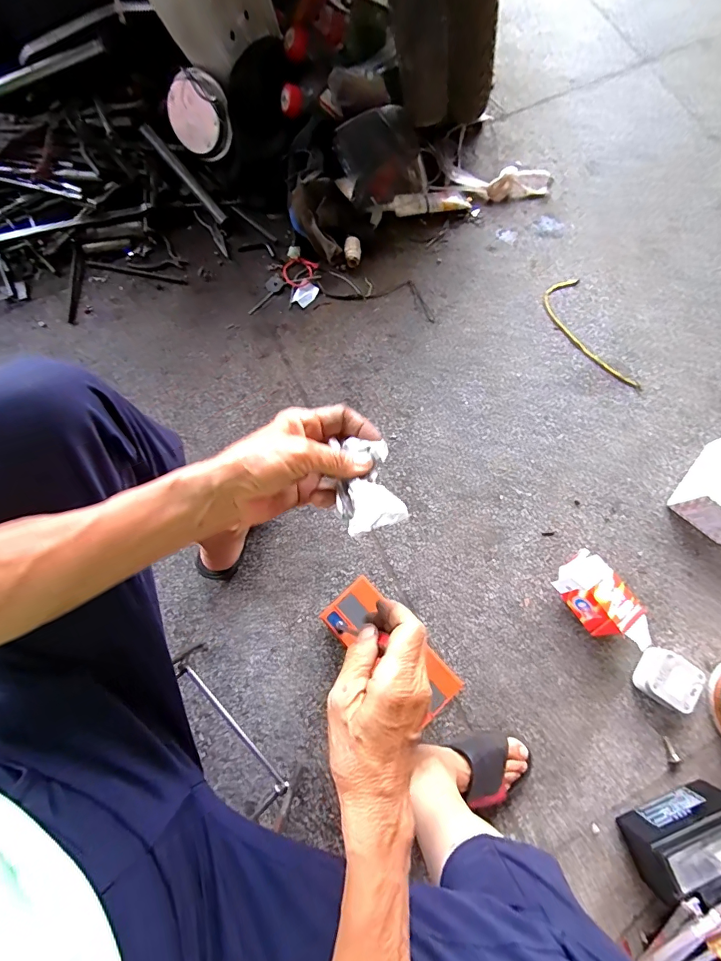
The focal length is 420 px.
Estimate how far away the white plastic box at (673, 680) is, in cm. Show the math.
Opposite edges: (637, 663), (701, 695)
Physical span: about 11.0 cm
Apparent span = sqrt((701 - 637)^2 + (695 - 663)^2) = 72 px
Depth = focal length * physical span / apparent span = 420 * 11.0 / 72 = 64.2 cm
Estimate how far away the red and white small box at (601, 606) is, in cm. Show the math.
Opposite edges: (569, 561), (643, 651)
Physical span: about 18.5 cm
Apparent span = sqrt((643 - 569)^2 + (651 - 561)^2) = 117 px
Depth = focal length * physical span / apparent span = 420 * 18.5 / 117 = 66.4 cm
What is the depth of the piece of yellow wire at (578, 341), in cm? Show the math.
Opposite edges: (571, 278), (635, 390)
Physical span: about 25.2 cm
Apparent span = sqrt((635 - 571)^2 + (390 - 278)^2) = 129 px
Depth = focal length * physical span / apparent span = 420 * 25.2 / 129 = 82.0 cm
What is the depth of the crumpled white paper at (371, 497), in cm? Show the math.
Opposite edges: (349, 436), (379, 529)
Physical span: about 7.2 cm
Apparent span = sqrt((379 - 349)^2 + (529 - 436)^2) = 98 px
Depth = focal length * physical span / apparent span = 420 * 7.2 / 98 = 30.9 cm
